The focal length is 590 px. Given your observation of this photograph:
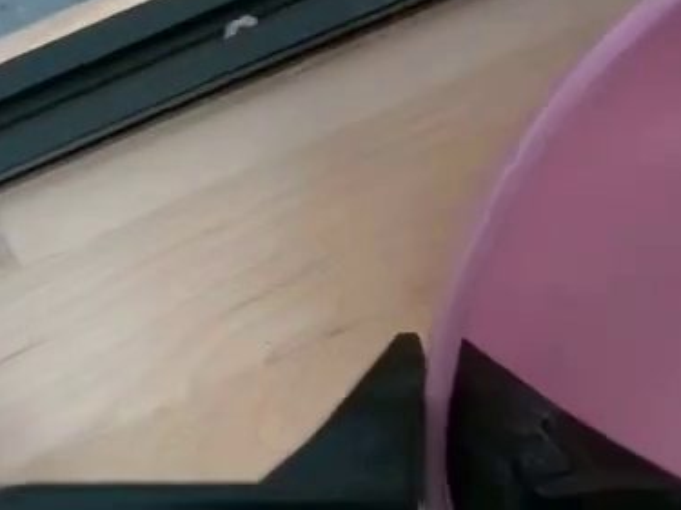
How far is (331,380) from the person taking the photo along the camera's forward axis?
14.9 cm

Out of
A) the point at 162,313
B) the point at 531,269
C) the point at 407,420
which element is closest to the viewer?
the point at 407,420

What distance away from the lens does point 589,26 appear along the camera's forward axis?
0.450 feet

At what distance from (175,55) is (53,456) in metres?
0.102

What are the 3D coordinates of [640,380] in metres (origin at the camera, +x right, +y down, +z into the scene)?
(0.075, 0.031, 0.142)

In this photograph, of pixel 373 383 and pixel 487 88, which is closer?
pixel 373 383

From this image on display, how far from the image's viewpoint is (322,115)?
13.9cm

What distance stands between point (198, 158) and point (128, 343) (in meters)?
0.048

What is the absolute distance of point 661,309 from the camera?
0.140 metres

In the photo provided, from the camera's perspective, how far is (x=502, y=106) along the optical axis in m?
0.140

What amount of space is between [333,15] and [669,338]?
0.111 m

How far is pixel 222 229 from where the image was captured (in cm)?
14.3

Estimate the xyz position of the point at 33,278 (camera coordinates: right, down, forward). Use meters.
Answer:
(-0.072, 0.006, 0.143)

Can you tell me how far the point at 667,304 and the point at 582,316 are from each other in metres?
0.025

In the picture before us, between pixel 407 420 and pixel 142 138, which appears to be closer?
pixel 407 420

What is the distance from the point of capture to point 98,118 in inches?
4.95

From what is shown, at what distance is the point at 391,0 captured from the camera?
125 millimetres

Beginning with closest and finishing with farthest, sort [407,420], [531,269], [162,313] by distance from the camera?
[407,420] < [531,269] < [162,313]

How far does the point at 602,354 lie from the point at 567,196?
0.141 ft

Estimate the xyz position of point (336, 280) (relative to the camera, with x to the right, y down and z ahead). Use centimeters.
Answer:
(-0.1, 0.6, 14.5)

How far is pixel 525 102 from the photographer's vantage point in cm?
13.9

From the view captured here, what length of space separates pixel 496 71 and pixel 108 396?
123mm

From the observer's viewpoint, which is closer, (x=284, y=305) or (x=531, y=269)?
(x=531, y=269)
